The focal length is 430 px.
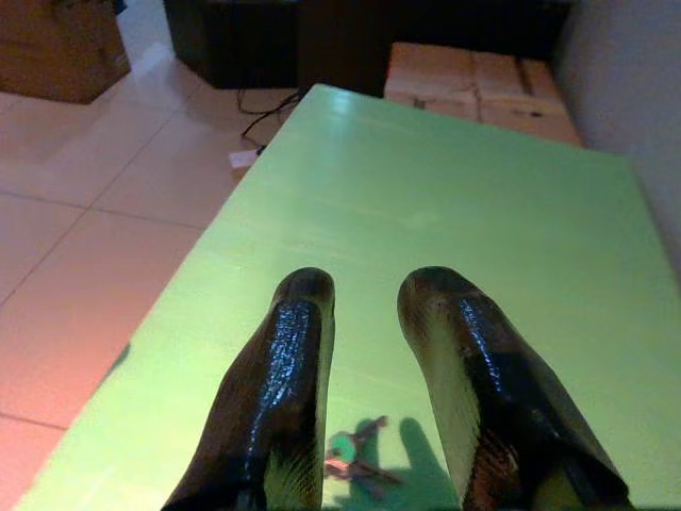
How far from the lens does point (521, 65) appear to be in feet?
2.604

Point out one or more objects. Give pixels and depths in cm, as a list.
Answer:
- keys [353,459]: 26.8 cm

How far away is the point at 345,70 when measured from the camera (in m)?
0.888

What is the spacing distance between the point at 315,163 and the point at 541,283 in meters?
0.256

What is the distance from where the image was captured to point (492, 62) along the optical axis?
0.794 metres

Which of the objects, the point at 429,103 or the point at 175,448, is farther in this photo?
the point at 429,103

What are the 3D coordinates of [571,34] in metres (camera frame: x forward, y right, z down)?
(0.767, 0.417, -0.399)

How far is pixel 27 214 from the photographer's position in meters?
0.984

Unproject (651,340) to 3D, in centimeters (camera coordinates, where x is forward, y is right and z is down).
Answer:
(36.0, 26.2, 7.1)

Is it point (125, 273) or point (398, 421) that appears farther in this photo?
point (125, 273)

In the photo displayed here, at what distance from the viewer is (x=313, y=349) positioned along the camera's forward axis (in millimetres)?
67

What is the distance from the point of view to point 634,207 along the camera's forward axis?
480 mm

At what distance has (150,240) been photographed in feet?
3.144

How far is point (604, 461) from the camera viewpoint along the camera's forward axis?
0.203ft

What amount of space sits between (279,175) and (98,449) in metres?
0.286

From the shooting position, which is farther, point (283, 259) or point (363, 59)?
point (363, 59)

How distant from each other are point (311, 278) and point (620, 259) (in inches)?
17.29

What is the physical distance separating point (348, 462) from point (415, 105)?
567 millimetres
